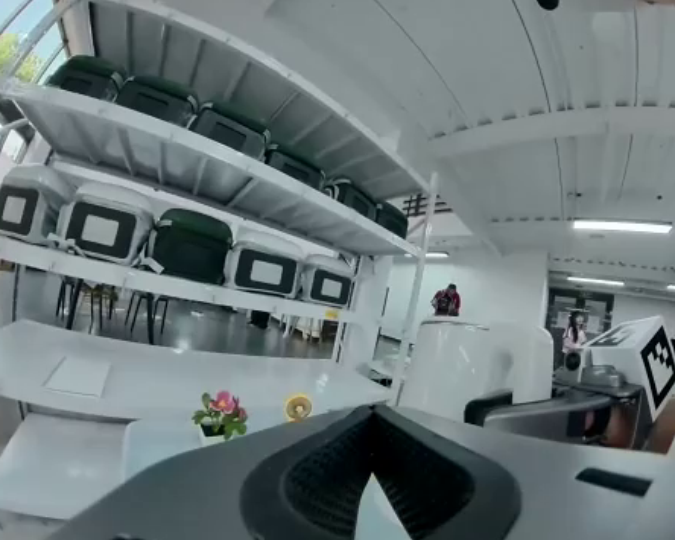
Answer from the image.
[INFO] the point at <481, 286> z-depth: 169.7 in
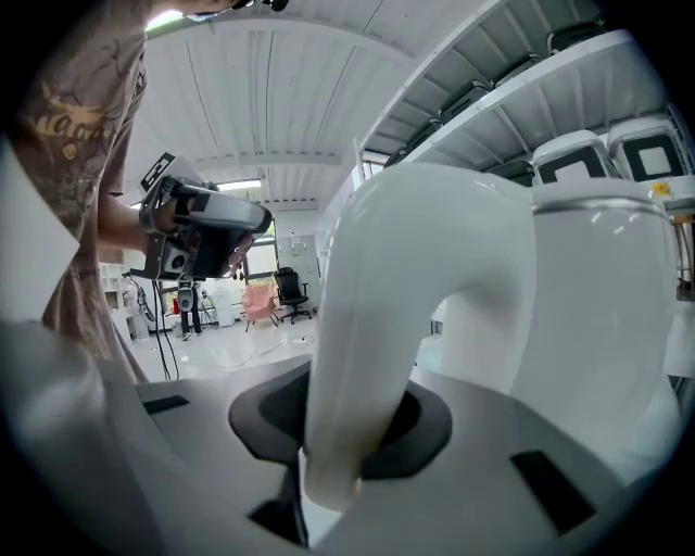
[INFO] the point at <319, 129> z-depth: 72.5 in
